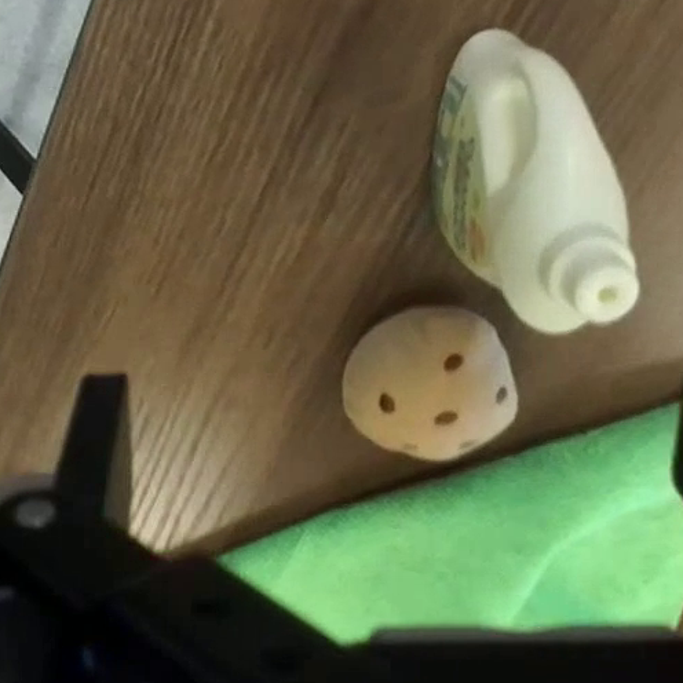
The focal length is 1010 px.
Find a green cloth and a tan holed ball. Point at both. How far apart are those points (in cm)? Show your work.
Green cloth: pixel (552, 539), depth ≈ 33.2 cm
Tan holed ball: pixel (431, 397), depth ≈ 29.9 cm
Gap in the image plane ≈ 6.8 cm
Depth gap = 33.2 - 29.9 = 3.3 cm
Distance = √(gap in the image plane² + depth gap²) = √(6.8² + 3.3²) = 7.6 cm
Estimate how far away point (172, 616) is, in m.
0.090
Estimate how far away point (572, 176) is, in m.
0.242
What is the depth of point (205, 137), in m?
0.292
